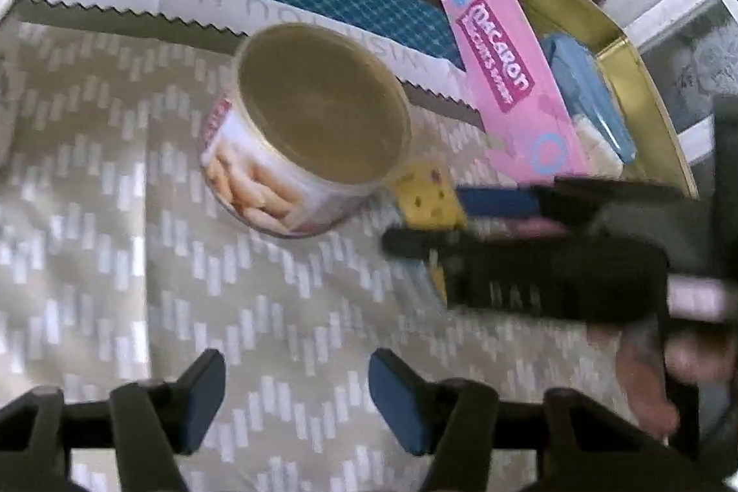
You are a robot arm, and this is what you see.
the tin located at (x=308, y=128) broader than 3 centimetres -> yes
Let me know the depth of the tin located at (x=308, y=128). Give it in centimetres. -> 18.2
